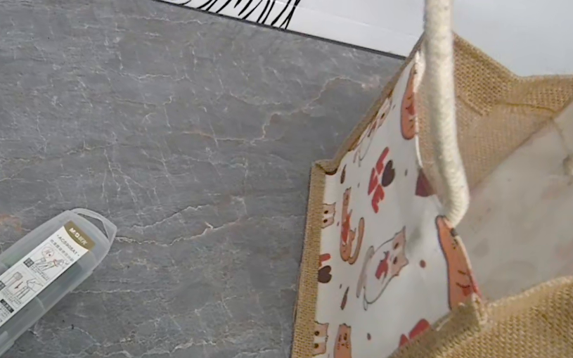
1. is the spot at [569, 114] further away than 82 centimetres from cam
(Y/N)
N
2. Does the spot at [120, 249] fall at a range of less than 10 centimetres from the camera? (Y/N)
N
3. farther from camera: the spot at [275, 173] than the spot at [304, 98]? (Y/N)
N
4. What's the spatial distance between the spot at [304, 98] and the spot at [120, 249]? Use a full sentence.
Taking depth into account, the spot at [304, 98] and the spot at [120, 249] are 25.9 centimetres apart.
